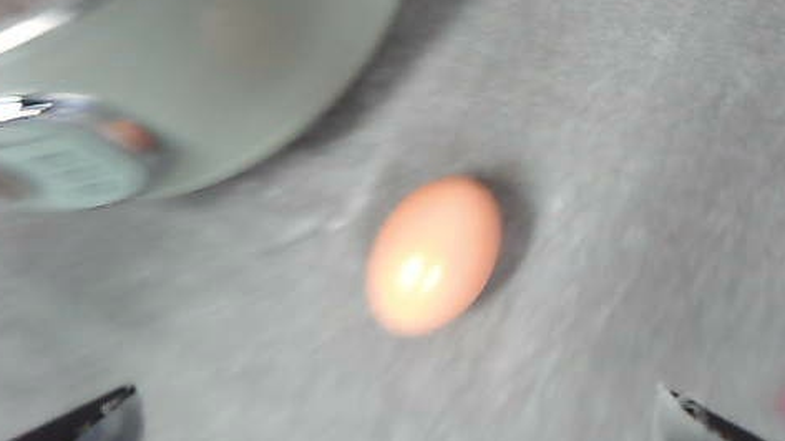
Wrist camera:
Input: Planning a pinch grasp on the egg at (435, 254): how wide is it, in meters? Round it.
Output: 0.04 m.
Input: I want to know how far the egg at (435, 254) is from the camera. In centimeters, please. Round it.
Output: 26 cm.
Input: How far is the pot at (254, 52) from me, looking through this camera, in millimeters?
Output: 241 mm.
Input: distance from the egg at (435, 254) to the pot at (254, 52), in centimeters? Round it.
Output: 9 cm.
